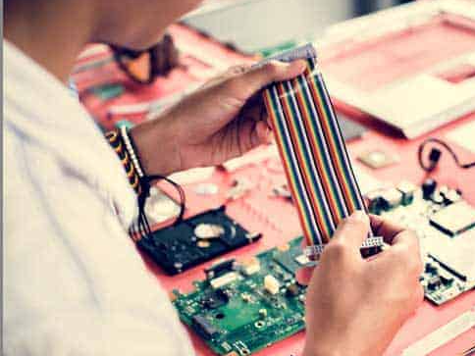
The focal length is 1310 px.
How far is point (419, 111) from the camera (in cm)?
126.0
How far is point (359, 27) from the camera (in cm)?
142.7
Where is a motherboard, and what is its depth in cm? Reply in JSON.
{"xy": [449, 238], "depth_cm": 106.8}
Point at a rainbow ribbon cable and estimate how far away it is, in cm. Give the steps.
Pixel: (313, 152)
Opposite edges: (288, 52), (331, 236)
Span in pixels = sqrt((331 - 288)^2 + (236 - 52)^2) = 189 px
Physical span: about 13.8 cm
Depth = focal length * physical span / span in pixels = 1310 * 13.8 / 189 = 95.7 cm
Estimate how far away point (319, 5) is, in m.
1.502
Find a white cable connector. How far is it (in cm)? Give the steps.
Pixel: (363, 246)
Opposite edges: (303, 251), (383, 241)
Span in pixels = sqrt((383 - 303)^2 + (251 - 241)^2) = 81 px
Physical span: about 5.7 cm
Depth = focal length * physical span / span in pixels = 1310 * 5.7 / 81 = 92.2 cm
